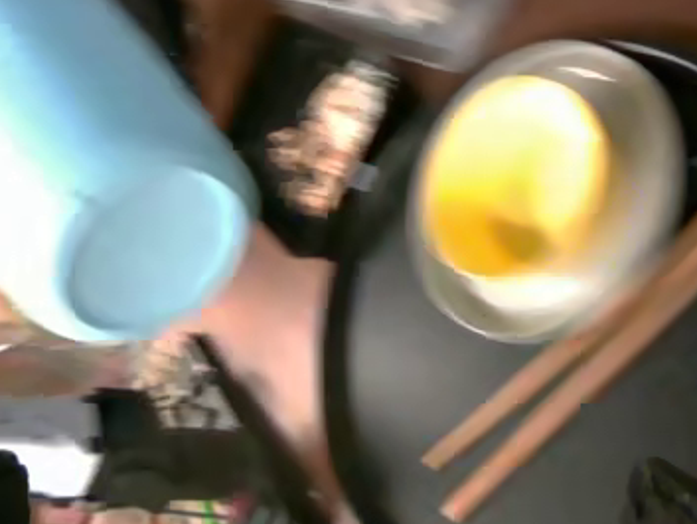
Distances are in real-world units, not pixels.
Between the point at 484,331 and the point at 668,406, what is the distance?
112 mm

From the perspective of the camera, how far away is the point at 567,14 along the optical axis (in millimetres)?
441

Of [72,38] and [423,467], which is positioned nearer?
[72,38]

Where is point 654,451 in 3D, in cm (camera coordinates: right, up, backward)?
(15.7, -9.7, -33.5)

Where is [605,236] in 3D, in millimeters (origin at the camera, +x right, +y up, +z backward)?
(142, 14, -362)

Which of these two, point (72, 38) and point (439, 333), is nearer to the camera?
point (72, 38)

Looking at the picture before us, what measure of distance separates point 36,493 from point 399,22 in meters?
0.476

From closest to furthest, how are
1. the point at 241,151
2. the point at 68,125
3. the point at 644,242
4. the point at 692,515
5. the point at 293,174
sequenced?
the point at 692,515
the point at 68,125
the point at 644,242
the point at 293,174
the point at 241,151

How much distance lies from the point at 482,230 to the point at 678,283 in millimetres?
125

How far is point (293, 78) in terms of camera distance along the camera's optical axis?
0.711 m

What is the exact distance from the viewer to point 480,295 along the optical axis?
17.27 inches

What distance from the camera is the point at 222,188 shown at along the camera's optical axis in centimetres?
14.9

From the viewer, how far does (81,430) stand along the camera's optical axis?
47.3 cm

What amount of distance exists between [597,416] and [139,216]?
304 millimetres

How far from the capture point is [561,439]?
376 millimetres

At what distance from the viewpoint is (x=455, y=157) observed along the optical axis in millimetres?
422

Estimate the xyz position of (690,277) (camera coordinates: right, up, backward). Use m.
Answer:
(0.175, -0.008, -0.334)

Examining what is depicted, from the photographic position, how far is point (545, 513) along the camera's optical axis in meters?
0.372

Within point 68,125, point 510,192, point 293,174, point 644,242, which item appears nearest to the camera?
point 68,125

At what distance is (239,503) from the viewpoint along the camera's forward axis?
563 mm

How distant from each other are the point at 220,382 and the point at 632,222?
1.471 ft

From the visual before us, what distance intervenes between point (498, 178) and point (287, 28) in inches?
16.86

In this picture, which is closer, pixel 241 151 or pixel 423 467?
pixel 423 467
